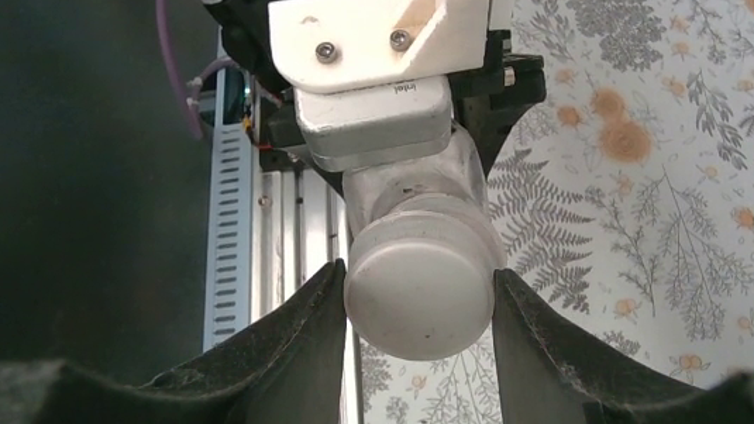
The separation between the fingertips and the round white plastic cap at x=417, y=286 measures 11mm.
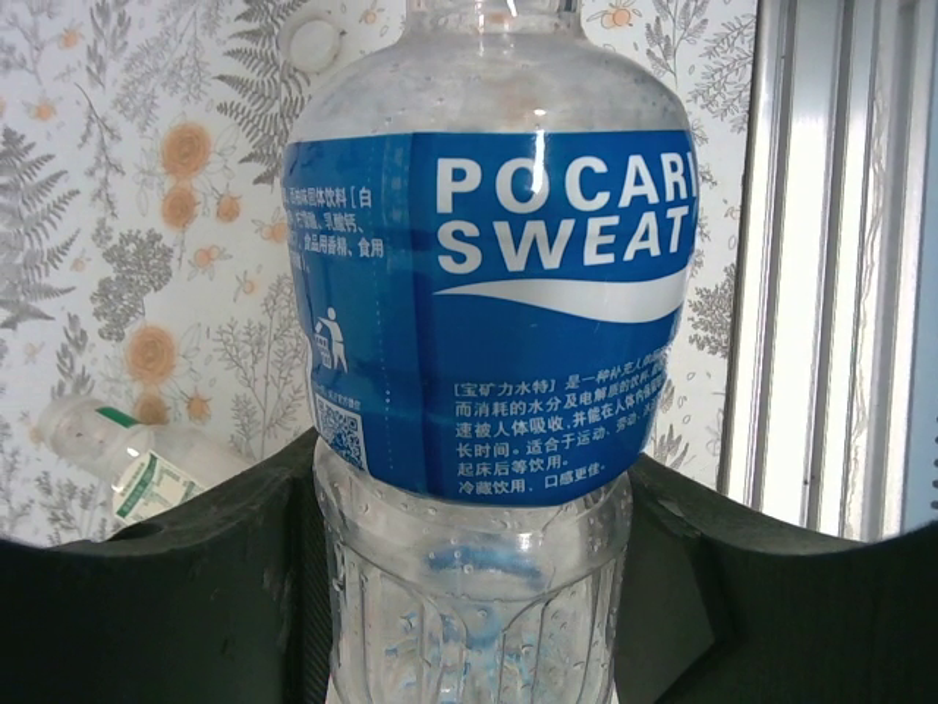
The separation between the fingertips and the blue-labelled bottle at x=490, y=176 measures 95mm.
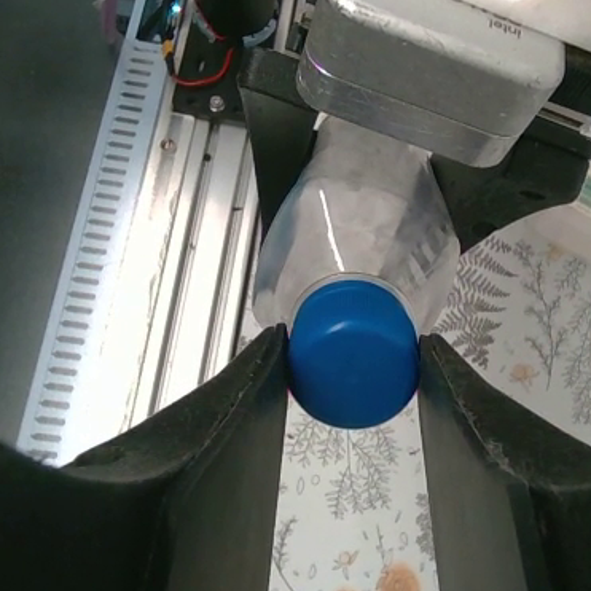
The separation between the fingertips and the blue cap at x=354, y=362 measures 12mm.
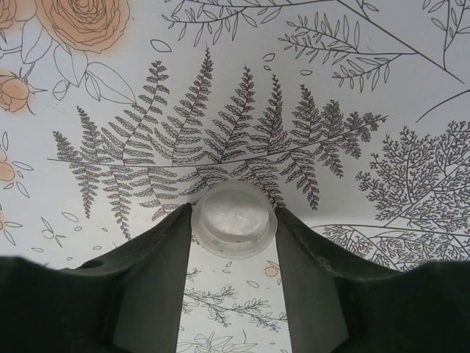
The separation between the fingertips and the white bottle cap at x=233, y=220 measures 7mm.
